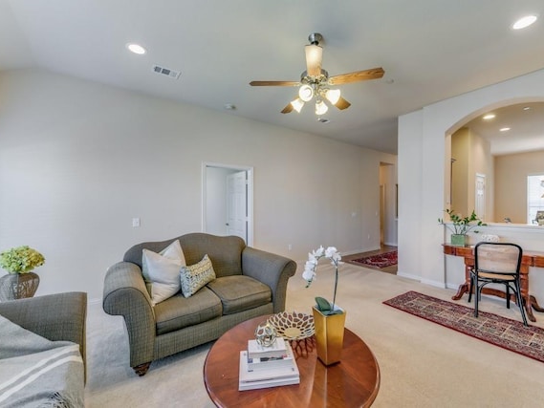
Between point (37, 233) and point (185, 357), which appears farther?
point (37, 233)

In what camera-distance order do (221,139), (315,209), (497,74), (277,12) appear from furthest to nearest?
(315,209)
(221,139)
(497,74)
(277,12)

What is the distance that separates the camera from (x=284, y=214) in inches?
206

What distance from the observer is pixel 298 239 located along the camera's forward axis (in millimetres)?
5445

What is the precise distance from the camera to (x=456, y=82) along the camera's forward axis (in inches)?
124

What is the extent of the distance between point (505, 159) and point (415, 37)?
25.8 ft

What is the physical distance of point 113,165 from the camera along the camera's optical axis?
11.7ft

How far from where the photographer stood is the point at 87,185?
11.2ft

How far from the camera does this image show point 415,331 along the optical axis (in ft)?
8.24

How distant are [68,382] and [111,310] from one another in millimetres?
724

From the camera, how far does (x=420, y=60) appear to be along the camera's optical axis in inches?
106

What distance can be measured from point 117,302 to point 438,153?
14.6 ft

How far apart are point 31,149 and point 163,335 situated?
2836 mm

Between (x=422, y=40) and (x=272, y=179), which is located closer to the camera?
(x=422, y=40)

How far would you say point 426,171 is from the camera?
393 centimetres

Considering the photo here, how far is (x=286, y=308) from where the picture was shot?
10.2 feet

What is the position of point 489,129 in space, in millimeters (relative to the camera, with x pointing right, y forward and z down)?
(4569, 5015, -1558)

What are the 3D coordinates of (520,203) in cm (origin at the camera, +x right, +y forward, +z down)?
(739, 707, -3)

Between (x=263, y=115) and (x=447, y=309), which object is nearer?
(x=447, y=309)

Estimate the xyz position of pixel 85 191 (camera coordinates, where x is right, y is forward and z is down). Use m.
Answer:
(-2.41, 3.39, -0.16)

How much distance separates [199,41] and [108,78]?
5.30 feet

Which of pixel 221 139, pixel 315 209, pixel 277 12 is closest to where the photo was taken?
pixel 277 12

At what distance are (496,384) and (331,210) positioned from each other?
175 inches
